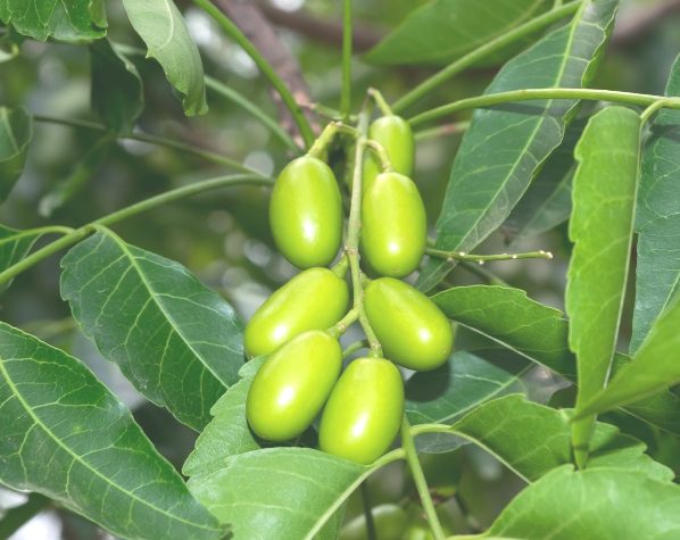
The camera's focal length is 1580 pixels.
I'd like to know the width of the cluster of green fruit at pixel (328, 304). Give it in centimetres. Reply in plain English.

Maybe 2.7 centimeters.

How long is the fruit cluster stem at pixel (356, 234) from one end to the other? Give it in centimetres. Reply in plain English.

It measures roughly 3.8 centimeters.

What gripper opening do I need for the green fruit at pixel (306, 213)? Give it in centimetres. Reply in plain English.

Approximately 1.1 centimeters.

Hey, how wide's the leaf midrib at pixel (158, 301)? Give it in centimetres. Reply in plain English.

Close to 0.1 centimeters.

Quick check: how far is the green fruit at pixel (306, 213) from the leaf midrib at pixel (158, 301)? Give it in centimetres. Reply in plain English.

Roughly 3.2 centimeters.

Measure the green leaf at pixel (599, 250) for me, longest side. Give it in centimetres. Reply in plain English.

Around 4.8 centimeters long.

